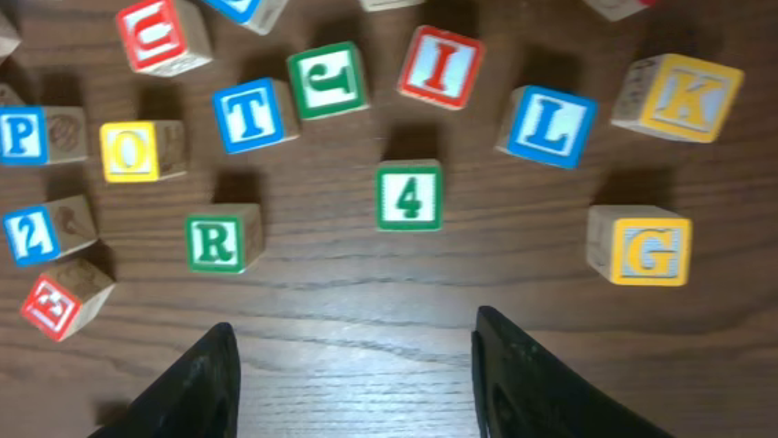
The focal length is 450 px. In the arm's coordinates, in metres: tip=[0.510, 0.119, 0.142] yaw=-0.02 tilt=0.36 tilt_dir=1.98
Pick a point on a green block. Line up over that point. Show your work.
Green block: pixel (327, 66)
Going straight down, the gripper lands at: (387, 226)
Error right in the image ~ -0.027 m
Error up in the image ~ 0.078 m
Image right, in the arm's axes = (cos(yaw), sin(yaw)) = (cos(-0.02), sin(-0.02)) = (1.000, -0.020)
Image up, in the arm's axes = (-sin(yaw), cos(yaw)) = (0.020, 1.000)
Move = error right * image right + error up * image up = -0.027 * (1.000, -0.020) + 0.078 * (0.020, 1.000) = (-0.025, 0.079) m
New position = tip + move = (0.510, 0.119) + (-0.025, 0.079) = (0.485, 0.198) m
Length of the move = sqrt((-0.025)**2 + 0.079**2) = 0.083 m
Lined up to begin with (within 0.02 m)? 0.083 >= 0.02, so no
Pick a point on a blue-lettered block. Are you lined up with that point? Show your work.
Blue-lettered block: pixel (547, 127)
Going straight down, the gripper lands at: (387, 226)
Error right in the image ~ 0.069 m
Error up in the image ~ 0.051 m
Image right, in the arm's axes = (cos(yaw), sin(yaw)) = (cos(-0.02), sin(-0.02)) = (1.000, -0.020)
Image up, in the arm's axes = (-sin(yaw), cos(yaw)) = (0.020, 1.000)
Move = error right * image right + error up * image up = 0.069 * (1.000, -0.020) + 0.051 * (0.020, 1.000) = (0.070, 0.050) m
New position = tip + move = (0.510, 0.119) + (0.070, 0.050) = (0.580, 0.169) m
Length of the move = sqrt(0.070**2 + 0.050**2) = 0.086 m
Lined up (within 0.02 m)? 0.086 >= 0.02, so no
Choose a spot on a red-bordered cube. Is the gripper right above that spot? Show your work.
Red-bordered cube: pixel (444, 61)
Going straight down, the gripper lands at: (387, 226)
Error right in the image ~ 0.025 m
Error up in the image ~ 0.080 m
Image right, in the arm's axes = (cos(yaw), sin(yaw)) = (cos(-0.02), sin(-0.02)) = (1.000, -0.020)
Image up, in the arm's axes = (-sin(yaw), cos(yaw)) = (0.020, 1.000)
Move = error right * image right + error up * image up = 0.025 * (1.000, -0.020) + 0.080 * (0.020, 1.000) = (0.027, 0.080) m
New position = tip + move = (0.510, 0.119) + (0.027, 0.080) = (0.537, 0.199) m
Length of the move = sqrt(0.027**2 + 0.080**2) = 0.084 m
Lined up (within 0.02 m)? 0.084 >= 0.02, so no
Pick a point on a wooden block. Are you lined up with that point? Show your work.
Wooden block: pixel (639, 238)
Going straight down, the gripper lands at: (387, 226)
Error right in the image ~ 0.111 m
Error up in the image ~ 0.004 m
Image right, in the arm's axes = (cos(yaw), sin(yaw)) = (cos(-0.02), sin(-0.02)) = (1.000, -0.020)
Image up, in the arm's axes = (-sin(yaw), cos(yaw)) = (0.020, 1.000)
Move = error right * image right + error up * image up = 0.111 * (1.000, -0.020) + 0.004 * (0.020, 1.000) = (0.111, 0.002) m
New position = tip + move = (0.510, 0.119) + (0.111, 0.002) = (0.621, 0.121) m
Length of the move = sqrt(0.111**2 + 0.002**2) = 0.111 m
Lined up (within 0.02 m)? 0.111 >= 0.02, so no
